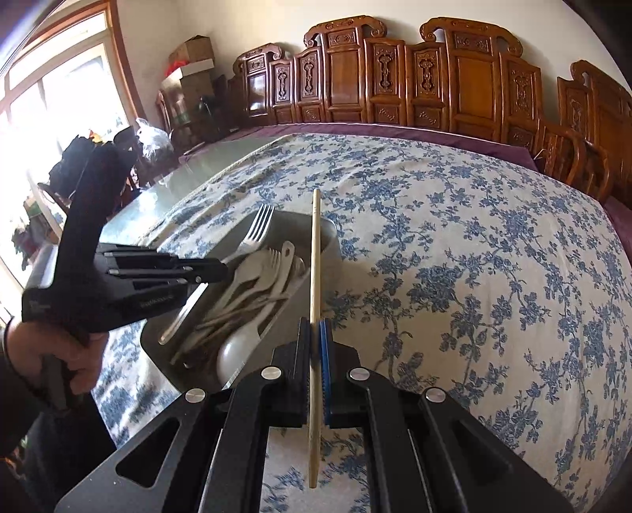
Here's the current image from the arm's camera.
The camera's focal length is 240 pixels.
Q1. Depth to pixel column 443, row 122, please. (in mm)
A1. 898

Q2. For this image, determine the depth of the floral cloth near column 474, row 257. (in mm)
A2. 242

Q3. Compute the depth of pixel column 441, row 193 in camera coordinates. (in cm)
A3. 34.4

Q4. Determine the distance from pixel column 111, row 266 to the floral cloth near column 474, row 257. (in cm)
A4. 35.6

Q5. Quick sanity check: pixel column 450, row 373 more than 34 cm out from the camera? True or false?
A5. false

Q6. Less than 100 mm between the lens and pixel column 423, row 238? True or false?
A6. false

